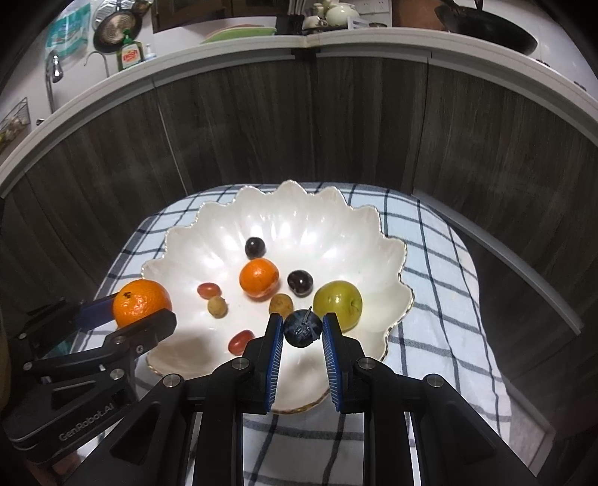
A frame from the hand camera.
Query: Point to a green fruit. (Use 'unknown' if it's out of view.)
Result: column 337, row 305
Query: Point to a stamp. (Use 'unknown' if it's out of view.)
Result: unknown
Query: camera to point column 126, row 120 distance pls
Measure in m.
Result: 0.339
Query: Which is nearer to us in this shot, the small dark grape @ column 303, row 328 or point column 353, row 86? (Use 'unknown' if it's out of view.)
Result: small dark grape @ column 303, row 328
